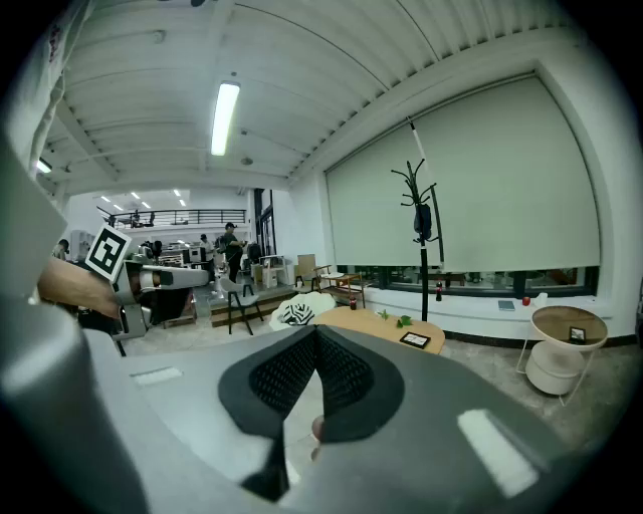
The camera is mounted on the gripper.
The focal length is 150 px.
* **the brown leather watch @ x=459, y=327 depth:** brown leather watch not visible
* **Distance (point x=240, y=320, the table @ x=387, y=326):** 2.2 m
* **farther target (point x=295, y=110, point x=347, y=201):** point x=347, y=201
